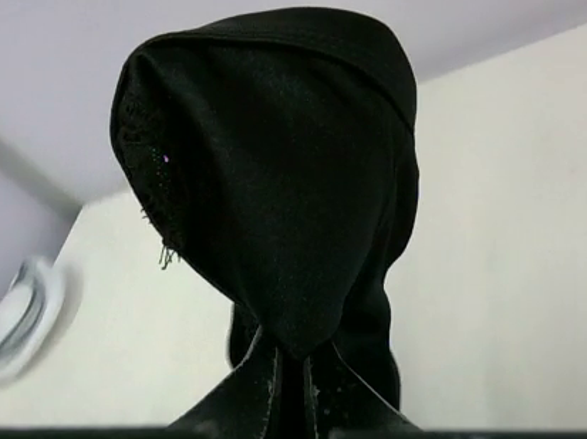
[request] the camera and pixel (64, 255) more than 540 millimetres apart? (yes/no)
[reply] yes
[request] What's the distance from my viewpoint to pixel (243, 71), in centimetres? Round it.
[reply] About 12 centimetres from the camera.
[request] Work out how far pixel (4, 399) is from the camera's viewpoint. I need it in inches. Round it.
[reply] About 30 inches from the camera.
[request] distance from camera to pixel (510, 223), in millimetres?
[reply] 496 millimetres or so.
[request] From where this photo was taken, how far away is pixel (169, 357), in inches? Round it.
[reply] 25 inches, roughly.
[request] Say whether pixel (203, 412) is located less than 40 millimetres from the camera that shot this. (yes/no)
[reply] no
